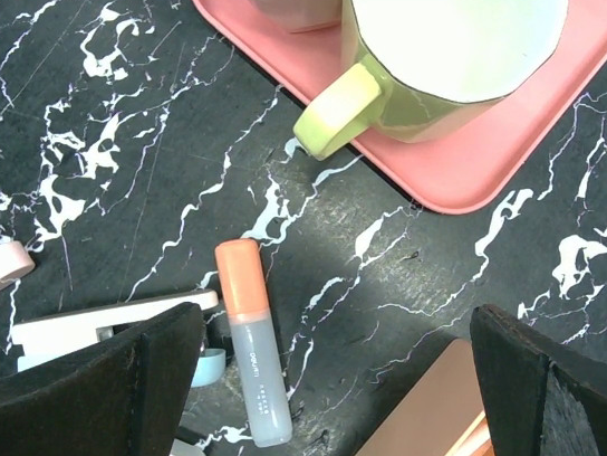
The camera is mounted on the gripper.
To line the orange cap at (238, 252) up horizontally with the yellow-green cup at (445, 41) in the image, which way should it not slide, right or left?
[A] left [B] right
[A]
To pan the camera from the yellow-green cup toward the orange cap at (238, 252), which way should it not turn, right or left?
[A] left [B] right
[B]
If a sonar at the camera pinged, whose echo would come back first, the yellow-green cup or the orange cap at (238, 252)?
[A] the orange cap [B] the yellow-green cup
[B]
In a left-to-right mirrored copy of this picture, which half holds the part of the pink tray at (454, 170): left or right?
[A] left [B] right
[A]
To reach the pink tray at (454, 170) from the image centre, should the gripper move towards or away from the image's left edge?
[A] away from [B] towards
[A]
